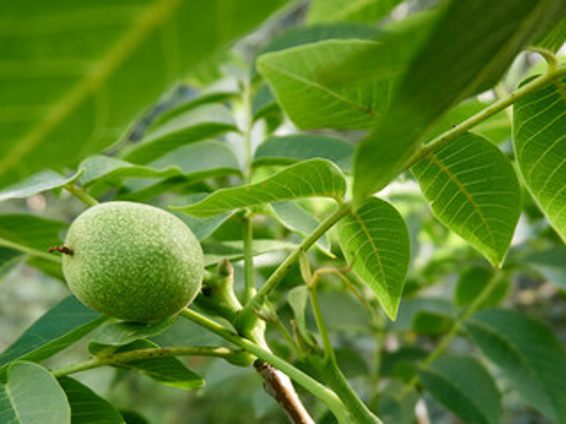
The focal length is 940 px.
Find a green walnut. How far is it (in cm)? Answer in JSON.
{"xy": [131, 262], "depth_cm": 30.9}
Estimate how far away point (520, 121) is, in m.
0.315
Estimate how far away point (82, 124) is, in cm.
19.2
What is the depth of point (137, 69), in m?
0.186
